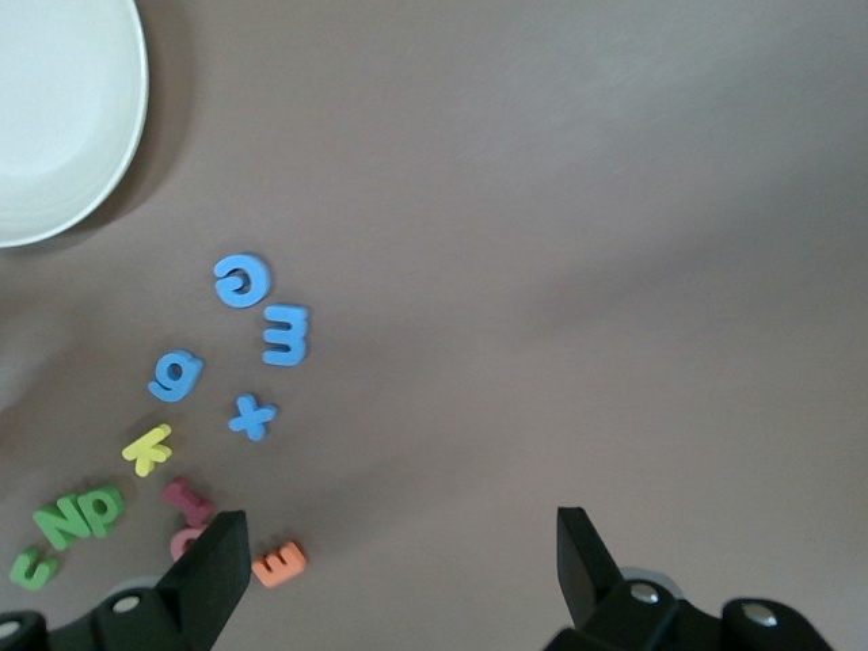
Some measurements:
Would the gripper still be short of the small blue character at (176, 376) after advancing 100 mm in the direction it points?
yes
To center the gripper's aim on the plate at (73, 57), which vertical direction in the camera picture?
up
I'd like to know the vertical offset, gripper frame, from my fingers' line to the small blue character at (176, 376).
up 10 mm
How far must the jaws travel forward to reach the level of the plate?
154 mm
Should the end effector go left or right so it's aligned with the plate?
left
